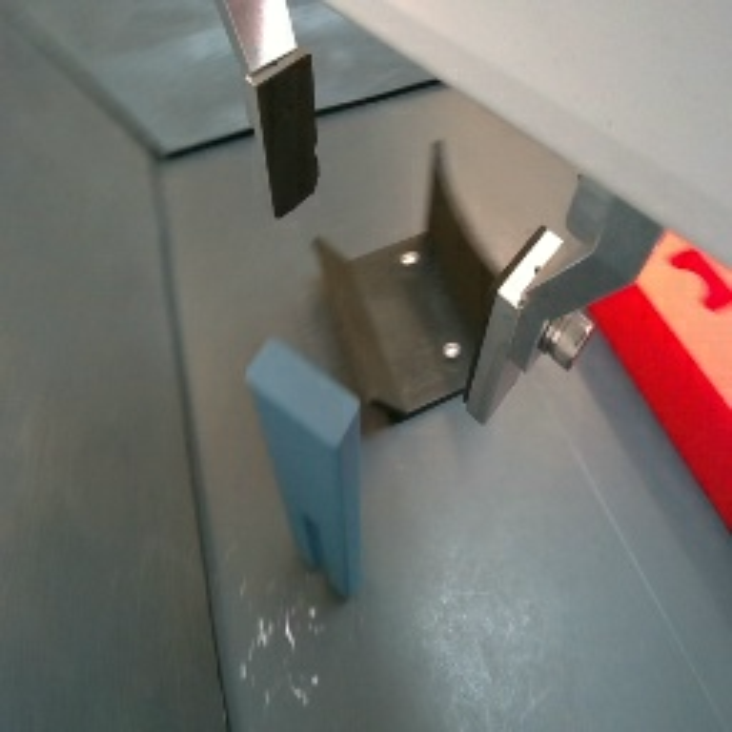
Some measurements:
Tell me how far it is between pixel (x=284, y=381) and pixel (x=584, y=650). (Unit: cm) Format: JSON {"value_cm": 21.6}
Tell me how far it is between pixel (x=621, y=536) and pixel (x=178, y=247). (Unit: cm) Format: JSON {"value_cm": 38.2}
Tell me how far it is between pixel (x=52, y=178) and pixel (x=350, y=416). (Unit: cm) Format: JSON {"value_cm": 32.0}
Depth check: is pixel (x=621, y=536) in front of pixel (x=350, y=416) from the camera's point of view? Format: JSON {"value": false}
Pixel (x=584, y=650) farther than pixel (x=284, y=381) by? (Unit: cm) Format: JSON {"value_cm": 9.6}
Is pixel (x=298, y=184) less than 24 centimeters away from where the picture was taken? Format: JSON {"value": true}
